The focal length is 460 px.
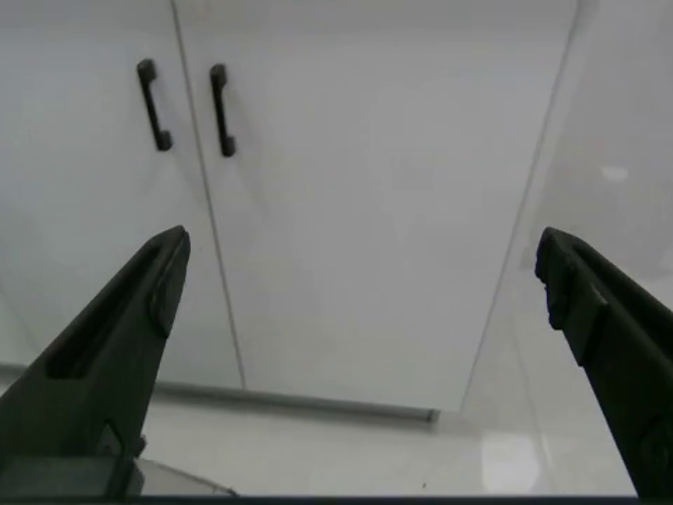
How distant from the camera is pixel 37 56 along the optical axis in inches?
19.85

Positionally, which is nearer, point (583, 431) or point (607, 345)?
point (607, 345)

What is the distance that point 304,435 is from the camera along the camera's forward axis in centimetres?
87.0

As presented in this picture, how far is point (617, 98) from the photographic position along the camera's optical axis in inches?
38.95

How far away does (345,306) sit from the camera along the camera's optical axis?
67.7cm

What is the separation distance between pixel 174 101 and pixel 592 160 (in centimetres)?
96.3

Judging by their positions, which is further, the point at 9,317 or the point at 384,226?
the point at 9,317

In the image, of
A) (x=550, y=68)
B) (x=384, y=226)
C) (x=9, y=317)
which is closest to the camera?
(x=550, y=68)

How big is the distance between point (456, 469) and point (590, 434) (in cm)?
27.4

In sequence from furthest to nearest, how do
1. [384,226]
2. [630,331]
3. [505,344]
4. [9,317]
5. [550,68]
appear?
[505,344] → [9,317] → [384,226] → [550,68] → [630,331]

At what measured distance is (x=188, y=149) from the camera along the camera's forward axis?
55.1 cm

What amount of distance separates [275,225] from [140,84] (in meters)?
0.23

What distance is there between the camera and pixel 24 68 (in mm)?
514

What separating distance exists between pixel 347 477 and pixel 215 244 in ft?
1.59

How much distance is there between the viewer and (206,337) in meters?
0.76

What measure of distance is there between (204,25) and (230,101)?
3.13 inches

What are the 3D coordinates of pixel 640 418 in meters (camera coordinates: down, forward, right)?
(0.029, 0.081, 0.053)

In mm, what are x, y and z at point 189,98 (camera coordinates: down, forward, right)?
(-173, 514, -166)

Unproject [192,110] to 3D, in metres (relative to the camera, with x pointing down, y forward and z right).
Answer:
(-0.162, 0.522, -0.166)

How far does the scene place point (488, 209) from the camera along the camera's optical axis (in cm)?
55.0

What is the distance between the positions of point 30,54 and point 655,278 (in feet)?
4.63

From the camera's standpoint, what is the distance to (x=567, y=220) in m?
1.17

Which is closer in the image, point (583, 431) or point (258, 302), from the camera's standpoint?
point (258, 302)
